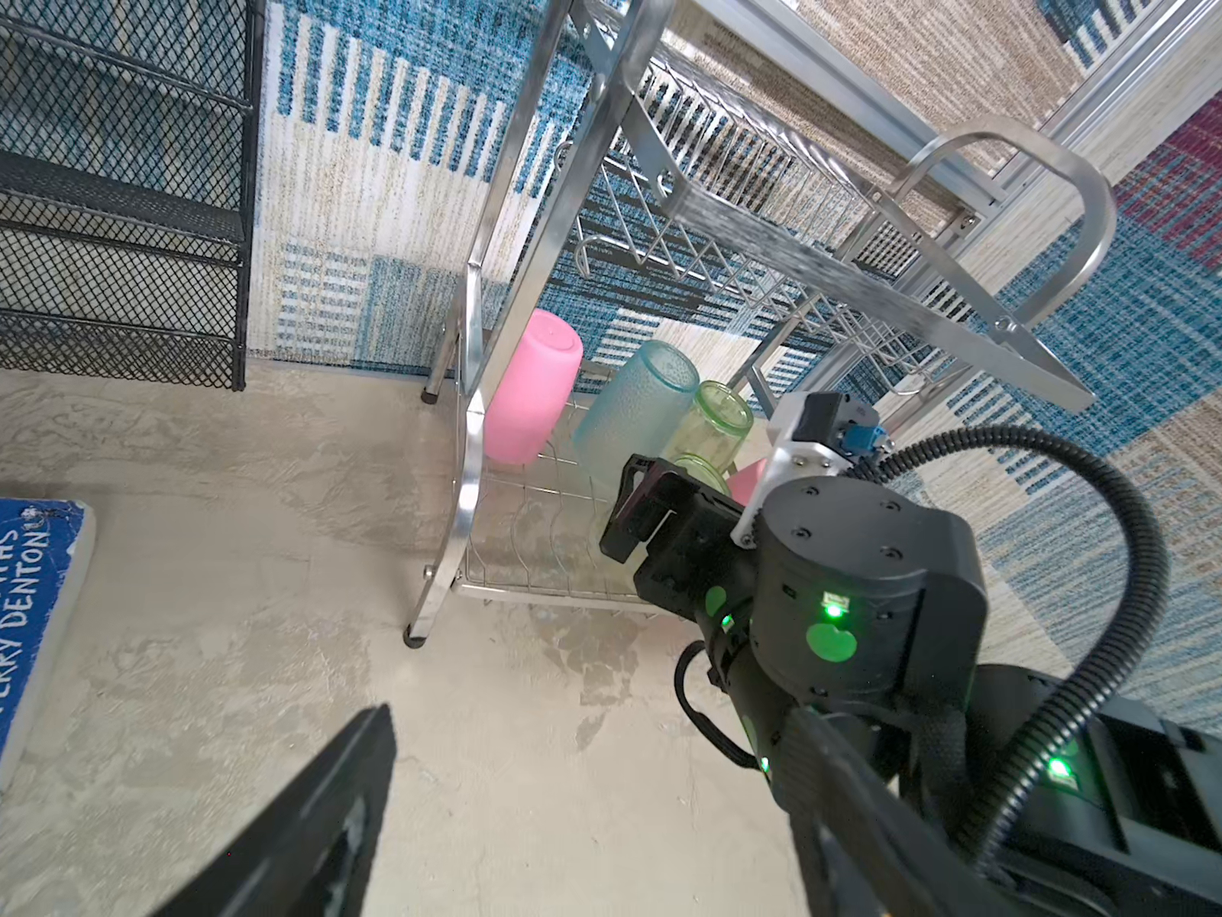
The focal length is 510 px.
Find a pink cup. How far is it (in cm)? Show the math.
Pixel: (536, 387)
Endpoints: (501, 461), (565, 323)
Size in the image = sqrt((565 - 501)^2 + (461 - 323)^2) = 152 px
True size: about 11.7 cm
Depth = focal length * true size / size in the image = 510 * 11.7 / 152 = 39.3 cm
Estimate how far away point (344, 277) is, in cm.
45.1
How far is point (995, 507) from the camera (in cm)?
65.5
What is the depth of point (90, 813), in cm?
24.5
